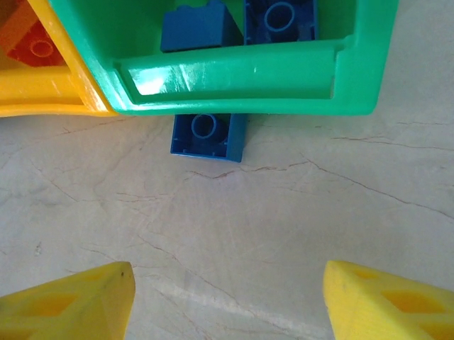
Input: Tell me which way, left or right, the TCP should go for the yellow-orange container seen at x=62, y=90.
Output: Left
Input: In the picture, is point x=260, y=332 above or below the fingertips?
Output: Below
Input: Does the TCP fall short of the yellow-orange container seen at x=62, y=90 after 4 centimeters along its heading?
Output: Yes
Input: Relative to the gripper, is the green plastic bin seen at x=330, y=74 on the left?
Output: No
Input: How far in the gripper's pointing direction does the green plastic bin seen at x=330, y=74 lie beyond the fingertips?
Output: 3.6 centimeters
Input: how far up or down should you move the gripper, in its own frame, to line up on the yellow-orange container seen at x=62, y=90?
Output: 4.6 centimeters up
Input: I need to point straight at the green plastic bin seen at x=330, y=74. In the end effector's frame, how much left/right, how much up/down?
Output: 3.6 centimeters right, 6.0 centimeters up
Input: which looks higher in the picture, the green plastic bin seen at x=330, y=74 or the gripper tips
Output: The green plastic bin seen at x=330, y=74
